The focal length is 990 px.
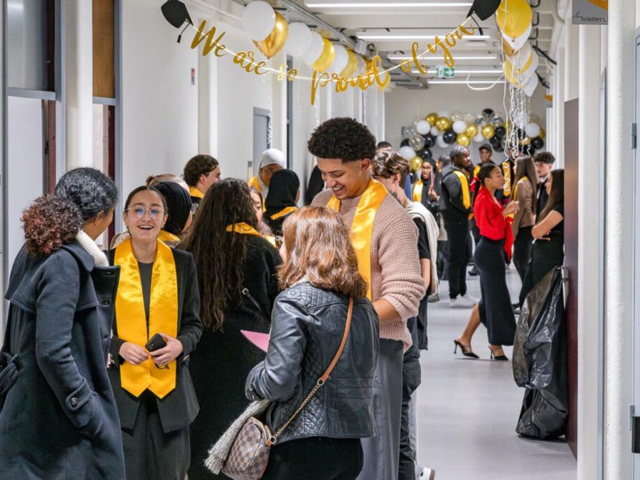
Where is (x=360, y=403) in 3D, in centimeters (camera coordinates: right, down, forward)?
(11, 45, 274)

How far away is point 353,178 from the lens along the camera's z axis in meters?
3.33

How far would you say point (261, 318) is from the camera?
12.6 feet

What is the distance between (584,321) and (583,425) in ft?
1.59

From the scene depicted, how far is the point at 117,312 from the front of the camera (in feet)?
11.6

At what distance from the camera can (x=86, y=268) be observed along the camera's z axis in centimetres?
281

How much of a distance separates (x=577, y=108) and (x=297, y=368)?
2995 millimetres

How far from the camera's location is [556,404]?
5710mm

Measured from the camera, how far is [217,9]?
8965 mm

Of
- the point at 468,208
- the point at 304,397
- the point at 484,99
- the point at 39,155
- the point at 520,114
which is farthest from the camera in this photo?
the point at 484,99

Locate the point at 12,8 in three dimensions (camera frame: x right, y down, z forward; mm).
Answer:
(-1481, -1117, 4754)

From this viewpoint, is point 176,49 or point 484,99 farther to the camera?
point 484,99

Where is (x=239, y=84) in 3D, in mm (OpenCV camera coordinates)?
(-811, -1565, 9975)

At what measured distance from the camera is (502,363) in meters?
8.23

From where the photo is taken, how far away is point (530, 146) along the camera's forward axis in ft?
67.4

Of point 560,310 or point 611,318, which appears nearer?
point 611,318

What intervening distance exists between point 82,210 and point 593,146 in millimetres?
2575

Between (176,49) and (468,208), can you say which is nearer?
(176,49)

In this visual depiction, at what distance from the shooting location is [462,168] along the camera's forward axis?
10901 millimetres

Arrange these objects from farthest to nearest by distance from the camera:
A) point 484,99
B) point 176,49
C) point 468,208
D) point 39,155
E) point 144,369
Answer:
point 484,99, point 468,208, point 176,49, point 39,155, point 144,369

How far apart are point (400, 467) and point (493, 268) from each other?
166 inches

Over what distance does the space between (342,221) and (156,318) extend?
106cm

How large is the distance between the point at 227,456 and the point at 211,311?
1.13 metres
